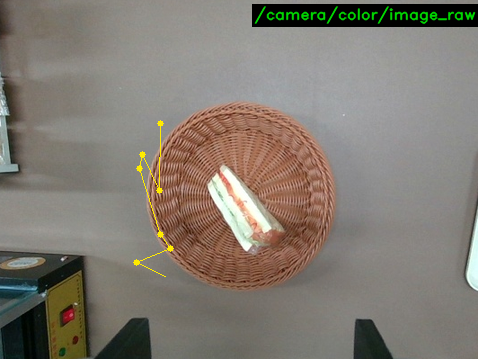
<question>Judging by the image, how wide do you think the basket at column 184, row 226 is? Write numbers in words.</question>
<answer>Twenty-nine centimetres.</answer>
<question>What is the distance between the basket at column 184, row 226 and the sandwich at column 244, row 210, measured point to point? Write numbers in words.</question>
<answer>Fifteen centimetres.</answer>
